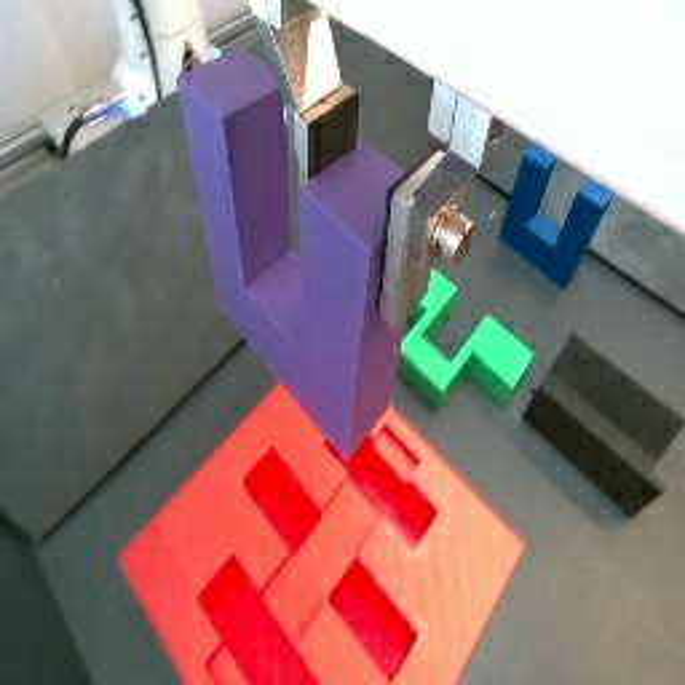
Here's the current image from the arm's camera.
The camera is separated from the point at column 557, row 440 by 0.423 m.
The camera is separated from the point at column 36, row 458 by 0.377 m.
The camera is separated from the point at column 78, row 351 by 0.393 m.
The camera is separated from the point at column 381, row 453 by 0.380 m.
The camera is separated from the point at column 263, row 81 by 0.174 m.
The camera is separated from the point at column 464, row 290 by 0.531 m.
